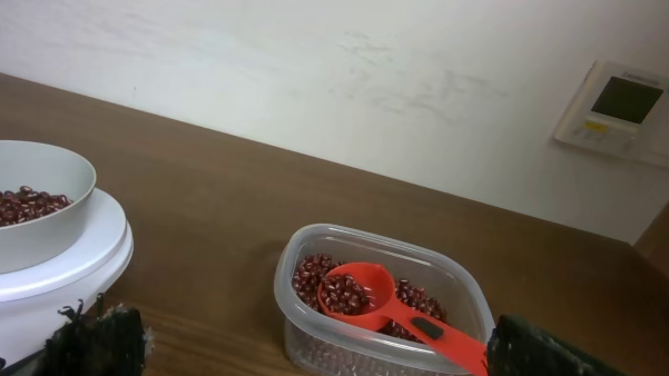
- How much does the wrist need to advance for the fingertips to be even with the bowl at (9,164)? In cm, please. Number only.
= 20.1
- Along the gripper's axis, how far is the scoop ahead of the jaws? In cm, please. Number only.
= 9.2
- In the wrist camera, up or down from the end effector centerline, how far is the scoop? In cm, please.
= down: 10.3
- Give the lateral move that would center the gripper on the scoop. In cm, please.
= right: 8.0
